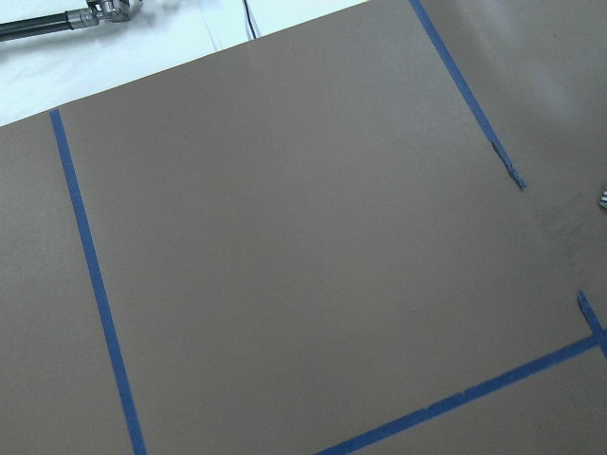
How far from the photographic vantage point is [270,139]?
442mm

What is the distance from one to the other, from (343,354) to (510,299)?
15.8 cm

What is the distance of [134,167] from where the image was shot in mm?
436

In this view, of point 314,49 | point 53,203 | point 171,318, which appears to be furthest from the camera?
point 314,49

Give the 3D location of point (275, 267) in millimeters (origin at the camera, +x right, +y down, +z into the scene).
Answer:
(-26, 35, 408)

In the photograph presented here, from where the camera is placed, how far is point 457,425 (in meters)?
0.370

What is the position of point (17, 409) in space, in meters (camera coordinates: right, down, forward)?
(-0.247, 0.155, 0.378)

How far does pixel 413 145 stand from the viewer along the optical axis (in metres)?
0.437

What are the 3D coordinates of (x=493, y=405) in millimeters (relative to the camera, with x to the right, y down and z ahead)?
(161, 149, 374)

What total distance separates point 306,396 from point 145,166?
0.874 feet

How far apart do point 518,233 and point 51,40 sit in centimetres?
62.4

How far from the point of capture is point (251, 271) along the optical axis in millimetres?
407

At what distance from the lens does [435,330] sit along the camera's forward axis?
1.281ft

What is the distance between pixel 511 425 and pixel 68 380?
381mm

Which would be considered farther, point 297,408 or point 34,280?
point 34,280

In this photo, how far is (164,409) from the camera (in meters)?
0.377

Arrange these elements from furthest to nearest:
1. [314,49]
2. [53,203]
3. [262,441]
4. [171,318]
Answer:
[314,49] → [53,203] → [171,318] → [262,441]

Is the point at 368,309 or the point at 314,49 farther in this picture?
the point at 314,49

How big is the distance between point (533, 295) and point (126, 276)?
0.371m

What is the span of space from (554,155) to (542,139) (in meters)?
0.019

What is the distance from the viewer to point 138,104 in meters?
0.454

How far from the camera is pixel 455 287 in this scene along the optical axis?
1.313ft

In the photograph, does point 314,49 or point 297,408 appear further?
point 314,49
